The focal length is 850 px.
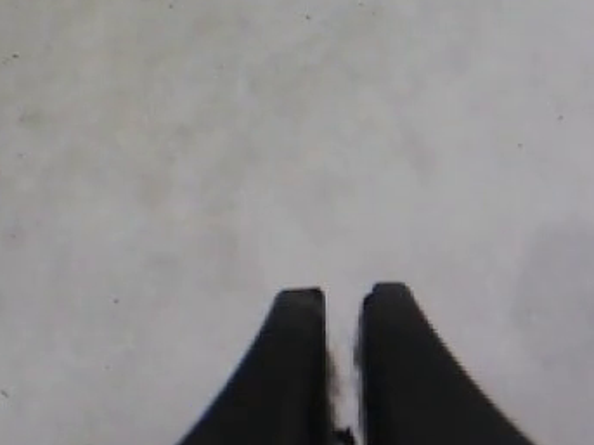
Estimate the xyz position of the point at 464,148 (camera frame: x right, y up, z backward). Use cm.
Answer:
(4.2, 1.8, -20.8)

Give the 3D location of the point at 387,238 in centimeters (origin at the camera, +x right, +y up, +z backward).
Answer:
(2.2, -0.4, -20.8)

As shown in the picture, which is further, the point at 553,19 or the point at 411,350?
the point at 553,19

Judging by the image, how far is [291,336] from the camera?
110mm

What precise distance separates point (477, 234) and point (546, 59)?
0.048 meters

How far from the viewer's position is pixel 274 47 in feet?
0.774

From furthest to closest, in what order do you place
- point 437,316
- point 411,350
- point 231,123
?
point 231,123
point 437,316
point 411,350

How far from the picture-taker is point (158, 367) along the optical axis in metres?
0.217

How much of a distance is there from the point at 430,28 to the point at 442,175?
4.3 cm

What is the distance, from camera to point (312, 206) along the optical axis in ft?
0.711

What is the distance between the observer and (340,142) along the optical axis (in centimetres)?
22.0

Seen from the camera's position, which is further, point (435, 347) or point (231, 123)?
point (231, 123)

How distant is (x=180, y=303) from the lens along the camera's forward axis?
220 mm

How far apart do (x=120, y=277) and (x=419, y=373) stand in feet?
0.467

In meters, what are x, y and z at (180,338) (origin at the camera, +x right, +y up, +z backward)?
(-0.028, -0.028, -0.217)

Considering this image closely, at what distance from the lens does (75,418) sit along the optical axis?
0.219 metres

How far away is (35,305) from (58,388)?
2.4cm

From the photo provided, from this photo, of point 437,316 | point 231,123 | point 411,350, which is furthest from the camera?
point 231,123

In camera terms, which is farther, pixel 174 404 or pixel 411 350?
pixel 174 404

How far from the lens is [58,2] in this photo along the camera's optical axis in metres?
0.266

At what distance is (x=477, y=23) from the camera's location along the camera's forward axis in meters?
0.218

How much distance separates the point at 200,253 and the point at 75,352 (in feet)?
0.130

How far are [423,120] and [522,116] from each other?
25mm
